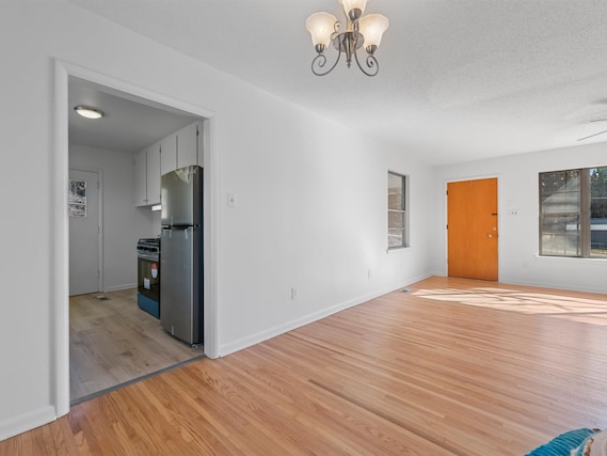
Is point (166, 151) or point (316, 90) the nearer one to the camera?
point (316, 90)

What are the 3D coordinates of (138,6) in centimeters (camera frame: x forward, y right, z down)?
(179, -100, -134)

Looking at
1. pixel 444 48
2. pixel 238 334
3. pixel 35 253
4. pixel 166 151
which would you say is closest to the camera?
pixel 35 253

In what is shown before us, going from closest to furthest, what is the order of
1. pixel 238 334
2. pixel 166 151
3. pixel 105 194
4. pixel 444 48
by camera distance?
pixel 444 48 → pixel 238 334 → pixel 166 151 → pixel 105 194

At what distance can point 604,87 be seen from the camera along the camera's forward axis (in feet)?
8.90

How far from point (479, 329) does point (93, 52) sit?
4050mm

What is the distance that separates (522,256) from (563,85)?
3.67 metres

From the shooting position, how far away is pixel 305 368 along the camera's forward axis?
89.8 inches

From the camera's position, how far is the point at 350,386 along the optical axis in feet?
6.65

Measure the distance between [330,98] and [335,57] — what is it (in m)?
0.71

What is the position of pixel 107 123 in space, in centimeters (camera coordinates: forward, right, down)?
(379, -251, -134)

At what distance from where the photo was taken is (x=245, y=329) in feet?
8.90

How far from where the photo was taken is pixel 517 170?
213 inches

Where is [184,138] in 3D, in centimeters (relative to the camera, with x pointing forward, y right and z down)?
(373, -151, -114)

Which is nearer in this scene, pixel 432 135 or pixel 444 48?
pixel 444 48

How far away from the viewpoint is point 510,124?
381 cm

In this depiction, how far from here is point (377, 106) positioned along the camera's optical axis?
3.24 metres

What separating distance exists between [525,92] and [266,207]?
2.84 metres

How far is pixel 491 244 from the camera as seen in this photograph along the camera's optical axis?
5728 mm

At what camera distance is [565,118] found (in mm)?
3551

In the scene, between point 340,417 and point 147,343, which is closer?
point 340,417

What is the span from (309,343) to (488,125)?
362 centimetres

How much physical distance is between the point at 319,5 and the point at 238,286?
219cm
